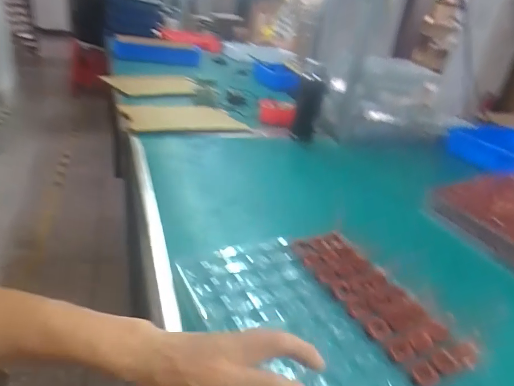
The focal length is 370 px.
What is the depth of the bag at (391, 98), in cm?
119.7
